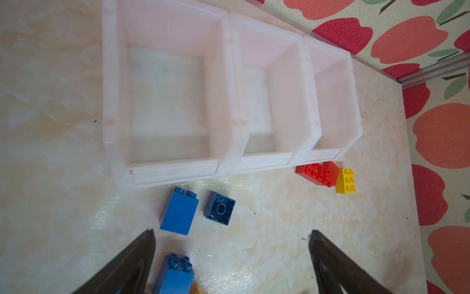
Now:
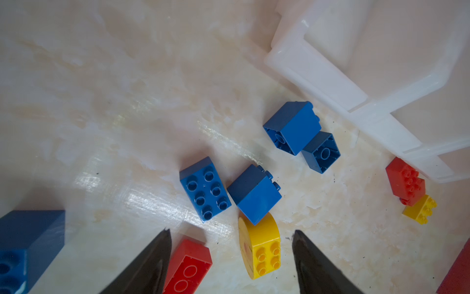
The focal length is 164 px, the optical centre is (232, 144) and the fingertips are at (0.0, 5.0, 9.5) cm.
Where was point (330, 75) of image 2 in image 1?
[174, 169]
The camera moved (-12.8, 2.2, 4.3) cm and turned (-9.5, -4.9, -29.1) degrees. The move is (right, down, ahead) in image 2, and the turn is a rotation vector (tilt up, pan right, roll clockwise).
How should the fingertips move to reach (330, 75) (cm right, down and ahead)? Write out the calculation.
In image 1: (174, 169)
Lens distortion: small
With the camera's turn undone = (174, 169) rotated by (9.5, 4.9, 29.1) degrees = (191, 115)
Disparity in x = 191 − 330 = -139 px
Pixels from centre = 191 − 232 = -41 px
Depth = (focal length × move right − pixels from centre × move ahead) ÷ disparity = (164 × (-12.8) − (-41) × 4.3) ÷ (-139) = (-2099.2 − (-176.3)) ÷ (-139) = -1922.9 ÷ (-139) = 13.8 cm
Right of the camera ≈ 8.3 cm
Down from the camera ≈ -5.4 cm
Offset = (right, down, depth) − fingertips = (8.3, -5.4, 13.8) − (0.0, 5.0, 9.5) = (8.3, -10.4, 4.3) cm
Between the fingers? no
